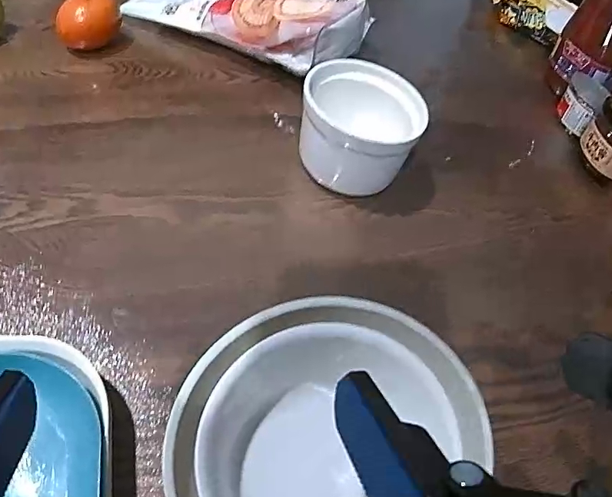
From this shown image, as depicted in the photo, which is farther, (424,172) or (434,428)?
(424,172)

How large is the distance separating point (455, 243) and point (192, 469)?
0.774ft

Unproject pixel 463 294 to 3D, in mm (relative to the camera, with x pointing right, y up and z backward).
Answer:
(106, -29, -302)

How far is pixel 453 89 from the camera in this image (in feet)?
1.429

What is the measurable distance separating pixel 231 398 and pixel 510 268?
9.20 inches

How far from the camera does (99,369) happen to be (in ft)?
0.739

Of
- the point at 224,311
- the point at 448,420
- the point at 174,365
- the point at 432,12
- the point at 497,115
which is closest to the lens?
the point at 448,420

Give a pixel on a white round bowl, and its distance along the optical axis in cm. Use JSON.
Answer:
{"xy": [305, 491], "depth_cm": 20.4}

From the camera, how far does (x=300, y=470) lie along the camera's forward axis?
0.683ft

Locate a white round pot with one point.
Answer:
(363, 126)

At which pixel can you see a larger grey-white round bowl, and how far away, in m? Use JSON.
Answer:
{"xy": [332, 310], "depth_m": 0.209}

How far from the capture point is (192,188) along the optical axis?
30.4cm

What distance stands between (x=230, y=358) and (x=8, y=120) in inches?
11.03

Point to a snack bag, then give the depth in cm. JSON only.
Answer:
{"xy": [259, 14], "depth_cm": 36.1}

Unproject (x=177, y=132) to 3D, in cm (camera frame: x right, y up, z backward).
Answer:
(-9.2, 8.6, -33.1)

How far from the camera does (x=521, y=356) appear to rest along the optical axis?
11.20 inches

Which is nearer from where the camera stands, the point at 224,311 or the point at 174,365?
the point at 174,365

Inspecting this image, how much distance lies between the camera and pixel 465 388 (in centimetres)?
20.2

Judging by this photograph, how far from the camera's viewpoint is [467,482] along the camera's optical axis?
0.250 feet

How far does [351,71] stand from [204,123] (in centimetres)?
11.7

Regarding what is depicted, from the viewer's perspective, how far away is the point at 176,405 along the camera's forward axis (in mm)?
171
